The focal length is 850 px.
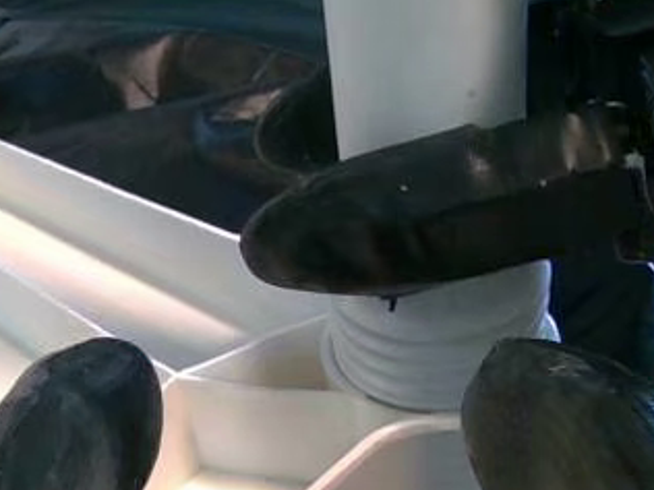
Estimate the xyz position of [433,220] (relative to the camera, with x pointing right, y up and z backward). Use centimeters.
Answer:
(1.6, 0.4, -13.1)

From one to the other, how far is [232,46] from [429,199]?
266mm

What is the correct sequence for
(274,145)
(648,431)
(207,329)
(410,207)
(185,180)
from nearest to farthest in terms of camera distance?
(648,431), (410,207), (274,145), (207,329), (185,180)

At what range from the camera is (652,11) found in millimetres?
134

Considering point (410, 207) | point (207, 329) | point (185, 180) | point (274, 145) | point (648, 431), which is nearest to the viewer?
point (648, 431)

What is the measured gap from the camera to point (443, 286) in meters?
0.152

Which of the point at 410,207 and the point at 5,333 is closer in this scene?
the point at 410,207

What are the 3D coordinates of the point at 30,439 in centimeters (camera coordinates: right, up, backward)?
(-2.6, -1.7, -7.0)

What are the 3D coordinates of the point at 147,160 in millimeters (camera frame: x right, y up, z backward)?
(-66, 31, -312)

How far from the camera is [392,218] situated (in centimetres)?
13.2

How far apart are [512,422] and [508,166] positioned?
0.166 ft

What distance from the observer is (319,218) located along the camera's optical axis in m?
0.136

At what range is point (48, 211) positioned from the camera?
0.282 metres

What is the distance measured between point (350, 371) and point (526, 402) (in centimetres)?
8.7

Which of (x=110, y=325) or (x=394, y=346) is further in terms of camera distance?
(x=110, y=325)

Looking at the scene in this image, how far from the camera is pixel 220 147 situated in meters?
0.303

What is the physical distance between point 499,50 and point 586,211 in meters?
0.029

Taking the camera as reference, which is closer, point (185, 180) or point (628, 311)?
point (628, 311)

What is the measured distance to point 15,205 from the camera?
0.296 m

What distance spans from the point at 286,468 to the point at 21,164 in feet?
0.536

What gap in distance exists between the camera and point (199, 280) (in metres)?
0.234

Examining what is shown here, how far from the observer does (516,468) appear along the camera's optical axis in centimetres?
9.0

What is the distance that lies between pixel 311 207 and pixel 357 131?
2.0 cm
